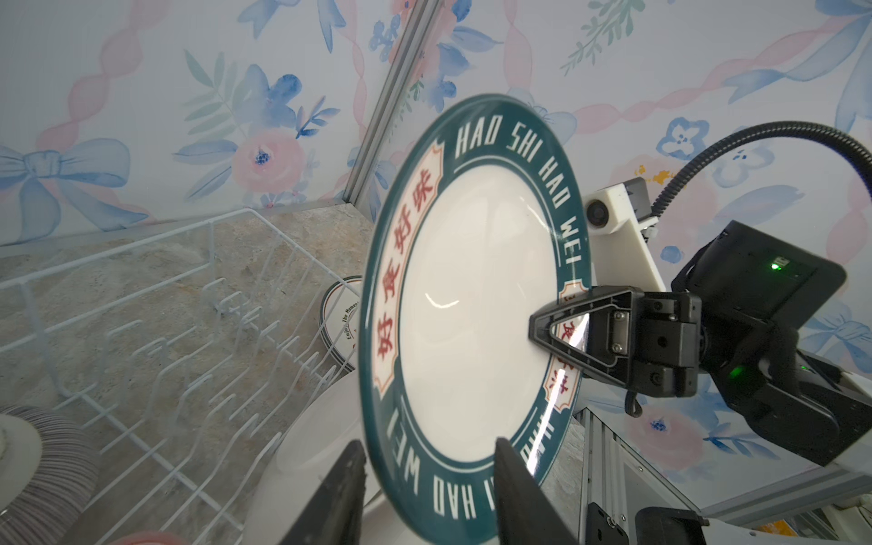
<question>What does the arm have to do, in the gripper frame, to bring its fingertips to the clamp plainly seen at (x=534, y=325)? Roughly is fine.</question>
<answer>Move 7 centimetres right, 3 centimetres down and 10 centimetres forward.</answer>
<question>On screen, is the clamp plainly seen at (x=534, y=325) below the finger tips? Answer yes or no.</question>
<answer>No.</answer>
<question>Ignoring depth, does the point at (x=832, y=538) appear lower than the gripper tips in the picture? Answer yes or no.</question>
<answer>Yes.</answer>
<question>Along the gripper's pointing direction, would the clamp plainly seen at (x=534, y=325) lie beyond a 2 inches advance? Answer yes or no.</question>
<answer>yes</answer>
